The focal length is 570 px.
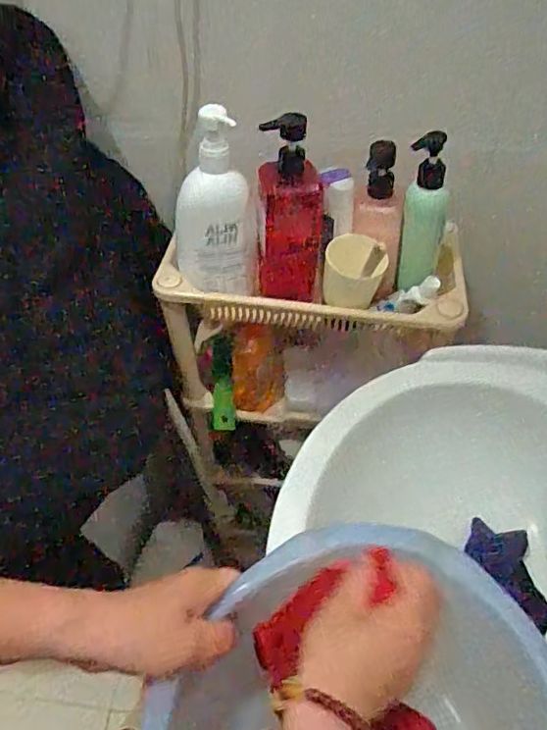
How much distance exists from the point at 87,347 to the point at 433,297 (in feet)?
1.68

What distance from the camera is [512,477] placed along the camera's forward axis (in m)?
0.67

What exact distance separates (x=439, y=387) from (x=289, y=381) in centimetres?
27.4

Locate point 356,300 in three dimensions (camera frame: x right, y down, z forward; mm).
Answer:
(104, -81, 715)

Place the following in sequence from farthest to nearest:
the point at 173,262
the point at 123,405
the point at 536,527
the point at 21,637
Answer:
1. the point at 123,405
2. the point at 173,262
3. the point at 536,527
4. the point at 21,637

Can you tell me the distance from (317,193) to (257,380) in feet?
1.06

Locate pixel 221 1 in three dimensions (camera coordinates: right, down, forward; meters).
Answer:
(-0.062, -0.432, 0.676)

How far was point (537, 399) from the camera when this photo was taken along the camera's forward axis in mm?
646

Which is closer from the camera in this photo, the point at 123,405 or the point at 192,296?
the point at 192,296

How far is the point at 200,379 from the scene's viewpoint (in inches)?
34.67

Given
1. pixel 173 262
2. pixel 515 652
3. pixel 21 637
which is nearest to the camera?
pixel 21 637

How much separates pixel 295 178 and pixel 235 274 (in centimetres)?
14.1

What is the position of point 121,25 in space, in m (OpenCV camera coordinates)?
(-0.192, -0.429, 0.718)

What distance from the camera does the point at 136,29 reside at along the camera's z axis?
71.6 cm

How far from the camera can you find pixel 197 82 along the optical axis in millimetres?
760

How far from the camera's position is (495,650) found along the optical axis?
396mm

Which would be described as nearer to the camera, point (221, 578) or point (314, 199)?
point (221, 578)

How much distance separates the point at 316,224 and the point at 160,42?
0.31 m

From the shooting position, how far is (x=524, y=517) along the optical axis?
661 millimetres

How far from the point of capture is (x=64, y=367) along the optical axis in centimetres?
85.6

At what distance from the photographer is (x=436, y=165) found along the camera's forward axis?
61.7cm

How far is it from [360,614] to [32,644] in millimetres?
205

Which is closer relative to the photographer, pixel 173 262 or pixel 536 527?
pixel 536 527
